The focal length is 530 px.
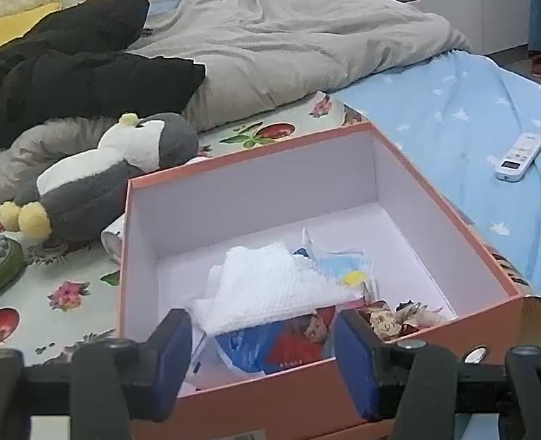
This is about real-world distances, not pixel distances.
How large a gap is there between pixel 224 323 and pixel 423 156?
47.8 cm

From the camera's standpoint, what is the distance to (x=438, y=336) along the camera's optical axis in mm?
354

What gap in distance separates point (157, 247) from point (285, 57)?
535mm

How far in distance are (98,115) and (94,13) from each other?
40.0 cm

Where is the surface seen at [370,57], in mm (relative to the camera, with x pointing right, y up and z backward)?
(207, 333, -1032)

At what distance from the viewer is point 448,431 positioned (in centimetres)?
6.6

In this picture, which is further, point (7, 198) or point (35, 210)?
point (7, 198)

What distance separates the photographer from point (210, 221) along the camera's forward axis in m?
0.662

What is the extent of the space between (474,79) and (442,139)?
24.9cm

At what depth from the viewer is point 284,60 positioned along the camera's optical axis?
101.0cm

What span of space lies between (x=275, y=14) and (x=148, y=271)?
950 mm

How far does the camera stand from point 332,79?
1.010 metres

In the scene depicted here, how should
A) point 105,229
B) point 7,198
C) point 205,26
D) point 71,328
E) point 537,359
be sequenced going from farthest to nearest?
point 205,26
point 7,198
point 105,229
point 71,328
point 537,359

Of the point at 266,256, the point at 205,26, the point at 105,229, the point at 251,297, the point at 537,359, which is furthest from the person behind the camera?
the point at 205,26

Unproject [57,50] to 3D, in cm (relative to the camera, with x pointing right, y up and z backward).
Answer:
(-45.3, 35.6, -101.0)

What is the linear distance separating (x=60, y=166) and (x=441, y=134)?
59.3cm

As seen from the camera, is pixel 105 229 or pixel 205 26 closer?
pixel 105 229

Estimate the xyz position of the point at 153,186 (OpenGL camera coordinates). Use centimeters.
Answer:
(-14.0, 4.0, -62.0)

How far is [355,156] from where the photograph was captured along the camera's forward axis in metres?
0.650

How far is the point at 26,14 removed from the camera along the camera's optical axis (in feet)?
5.901

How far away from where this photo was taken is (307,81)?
0.996 metres

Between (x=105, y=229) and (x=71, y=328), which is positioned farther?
(x=105, y=229)

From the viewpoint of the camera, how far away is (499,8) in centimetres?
218.8
